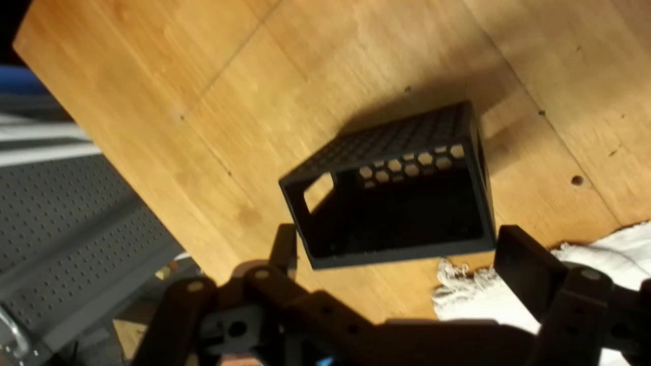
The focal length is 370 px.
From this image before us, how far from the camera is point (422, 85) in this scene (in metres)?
0.339

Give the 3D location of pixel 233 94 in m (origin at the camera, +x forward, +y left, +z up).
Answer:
(0.408, 0.102, 0.099)

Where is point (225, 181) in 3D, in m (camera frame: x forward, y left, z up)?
(0.457, 0.125, 0.004)

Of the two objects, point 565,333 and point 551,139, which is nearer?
point 565,333

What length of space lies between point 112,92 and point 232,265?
267 millimetres

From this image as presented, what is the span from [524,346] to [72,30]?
0.552m

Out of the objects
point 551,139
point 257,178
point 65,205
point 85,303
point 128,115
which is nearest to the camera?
point 551,139

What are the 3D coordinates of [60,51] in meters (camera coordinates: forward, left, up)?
(0.468, 0.334, 0.168)

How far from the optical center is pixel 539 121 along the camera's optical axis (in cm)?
31.8

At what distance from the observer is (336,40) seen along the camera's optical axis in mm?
350

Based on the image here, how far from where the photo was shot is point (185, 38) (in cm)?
40.2

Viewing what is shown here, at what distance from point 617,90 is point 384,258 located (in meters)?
0.228

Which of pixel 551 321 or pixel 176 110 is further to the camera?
pixel 176 110

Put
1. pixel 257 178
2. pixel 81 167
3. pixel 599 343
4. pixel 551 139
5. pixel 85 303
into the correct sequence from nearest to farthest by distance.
pixel 599 343 → pixel 551 139 → pixel 257 178 → pixel 85 303 → pixel 81 167

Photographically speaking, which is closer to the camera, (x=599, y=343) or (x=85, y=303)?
(x=599, y=343)

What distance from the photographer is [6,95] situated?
3.367ft

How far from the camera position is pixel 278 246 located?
13.5 cm

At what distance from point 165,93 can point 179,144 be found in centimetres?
6.1

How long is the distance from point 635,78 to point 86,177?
1.192 metres

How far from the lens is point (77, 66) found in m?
0.467

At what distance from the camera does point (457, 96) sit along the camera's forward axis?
13.07 inches

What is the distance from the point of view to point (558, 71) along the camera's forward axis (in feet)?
0.984

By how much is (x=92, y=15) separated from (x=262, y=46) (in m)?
0.220
